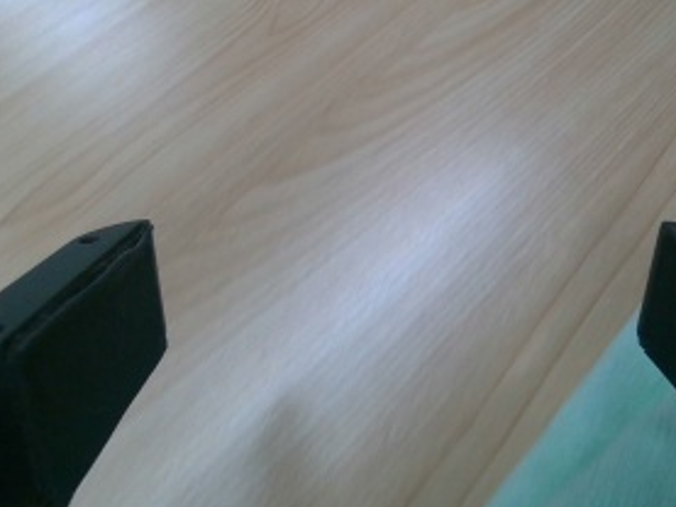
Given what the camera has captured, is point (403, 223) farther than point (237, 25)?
No

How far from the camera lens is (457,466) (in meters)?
0.147

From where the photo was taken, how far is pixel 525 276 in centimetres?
17.0

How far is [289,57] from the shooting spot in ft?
0.700

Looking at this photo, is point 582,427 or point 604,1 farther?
point 604,1

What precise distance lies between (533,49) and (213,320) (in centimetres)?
16.3

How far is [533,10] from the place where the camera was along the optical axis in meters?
0.220

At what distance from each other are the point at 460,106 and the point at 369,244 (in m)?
0.069

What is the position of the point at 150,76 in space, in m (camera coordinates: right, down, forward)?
(-0.074, -0.070, 0.212)

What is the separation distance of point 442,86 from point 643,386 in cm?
12.7

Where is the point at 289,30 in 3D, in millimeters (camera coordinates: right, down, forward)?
(-20, -92, 220)

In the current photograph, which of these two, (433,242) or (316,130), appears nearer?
(433,242)

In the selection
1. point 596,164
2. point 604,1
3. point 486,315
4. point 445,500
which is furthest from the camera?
point 604,1

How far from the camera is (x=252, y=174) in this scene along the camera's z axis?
0.191m

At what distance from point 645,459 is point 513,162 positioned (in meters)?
0.104

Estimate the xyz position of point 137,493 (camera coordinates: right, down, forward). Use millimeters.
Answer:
(-55, 66, 148)

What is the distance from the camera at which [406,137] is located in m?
0.195

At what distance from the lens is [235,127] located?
200 millimetres

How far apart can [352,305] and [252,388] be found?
0.039 m

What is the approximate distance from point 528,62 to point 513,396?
0.133m

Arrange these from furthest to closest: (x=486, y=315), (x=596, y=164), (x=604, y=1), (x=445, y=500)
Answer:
(x=604, y=1) → (x=596, y=164) → (x=486, y=315) → (x=445, y=500)

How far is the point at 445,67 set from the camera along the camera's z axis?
0.684 ft

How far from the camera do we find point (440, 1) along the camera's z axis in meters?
0.224
